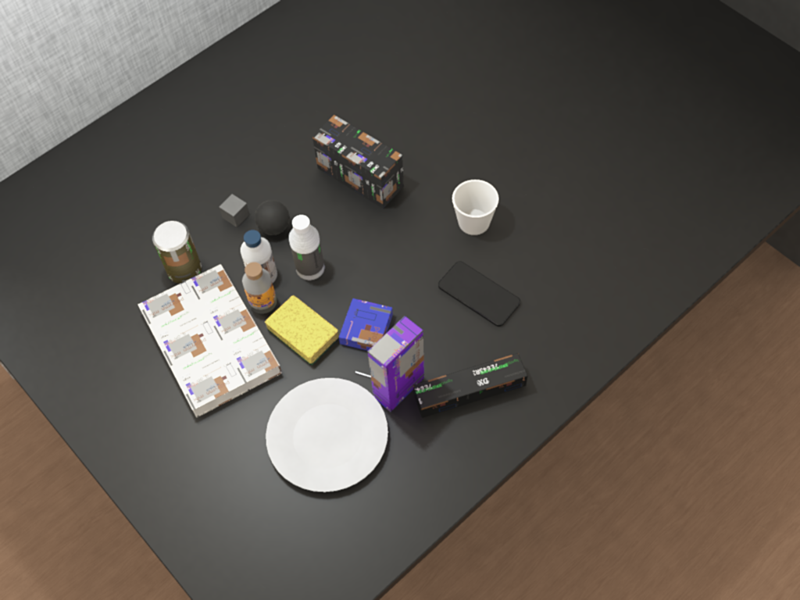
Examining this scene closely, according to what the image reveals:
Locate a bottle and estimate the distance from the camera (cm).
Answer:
[258,252], 181.0 cm

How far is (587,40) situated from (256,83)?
71.8 cm

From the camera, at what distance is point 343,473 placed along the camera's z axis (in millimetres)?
1694

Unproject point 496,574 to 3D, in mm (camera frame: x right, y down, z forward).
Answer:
(211, 601, 2211)

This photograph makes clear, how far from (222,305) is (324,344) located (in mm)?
207

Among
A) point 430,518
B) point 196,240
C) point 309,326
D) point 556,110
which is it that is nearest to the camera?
point 430,518

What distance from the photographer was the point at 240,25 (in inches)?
87.88

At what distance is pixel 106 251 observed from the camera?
1946mm

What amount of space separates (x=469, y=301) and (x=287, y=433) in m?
0.41

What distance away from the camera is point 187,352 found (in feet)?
5.88

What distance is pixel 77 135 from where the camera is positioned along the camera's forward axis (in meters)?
2.09

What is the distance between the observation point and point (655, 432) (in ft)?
7.76

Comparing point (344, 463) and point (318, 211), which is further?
point (318, 211)

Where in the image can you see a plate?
(326, 434)

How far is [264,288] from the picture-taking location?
1799 mm

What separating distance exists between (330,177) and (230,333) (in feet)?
1.32

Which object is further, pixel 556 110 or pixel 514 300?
pixel 556 110

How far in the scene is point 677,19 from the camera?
7.220 feet

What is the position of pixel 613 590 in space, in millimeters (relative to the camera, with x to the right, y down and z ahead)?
(463, 628, 2186)
